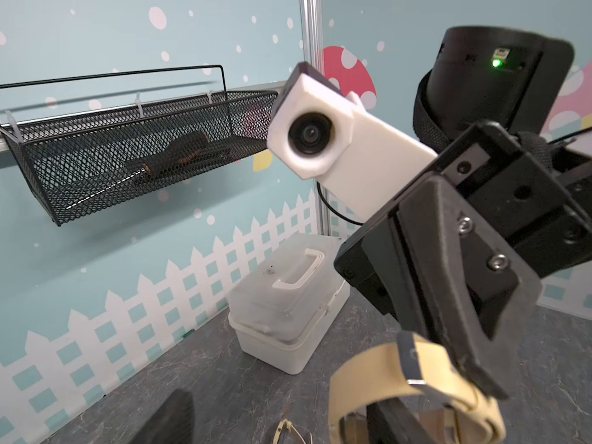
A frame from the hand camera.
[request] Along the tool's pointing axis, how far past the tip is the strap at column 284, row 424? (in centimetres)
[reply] 19.9
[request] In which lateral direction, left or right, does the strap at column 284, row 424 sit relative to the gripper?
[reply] right
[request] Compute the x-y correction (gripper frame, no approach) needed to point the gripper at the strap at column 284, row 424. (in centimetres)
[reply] 1.3 right; 32.3 down
